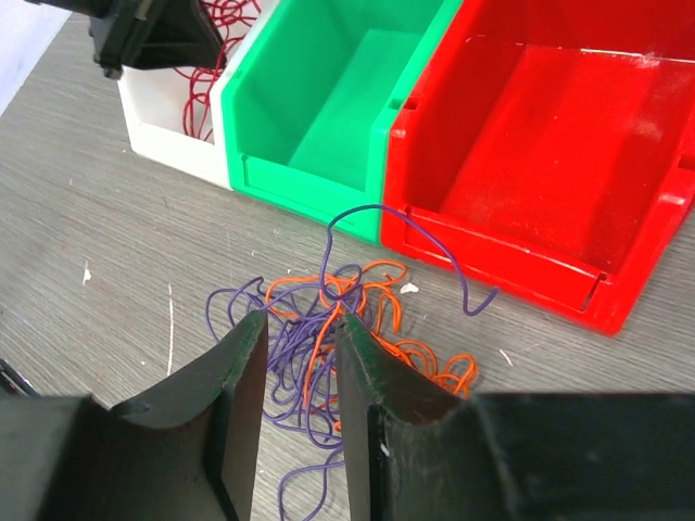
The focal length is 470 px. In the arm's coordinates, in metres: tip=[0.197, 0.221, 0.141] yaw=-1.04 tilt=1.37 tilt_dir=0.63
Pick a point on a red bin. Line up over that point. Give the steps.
Red bin: at (559, 140)
Where the gripper would land: (404, 397)
Gap right in the image ≈ 0.106 m
Gap up in the image ≈ 0.134 m
Image right, in the arm's axes = (cos(yaw), sin(yaw)) = (cos(-1.04), sin(-1.04)) = (0.506, -0.862)
Image up, in the arm's axes = (-sin(yaw), cos(yaw)) = (0.862, 0.506)
Move = gap right · image right + gap up · image up = 0.106 · (0.506, -0.862) + 0.134 · (0.862, 0.506) = (0.169, -0.024) m
Target = tip + move = (0.197, 0.221) + (0.169, -0.024) = (0.366, 0.197) m
Length of the move = √(0.169² + (-0.024)²) = 0.171 m
Lined up already (within 0.02 m)? 0.171 ≥ 0.02, so no
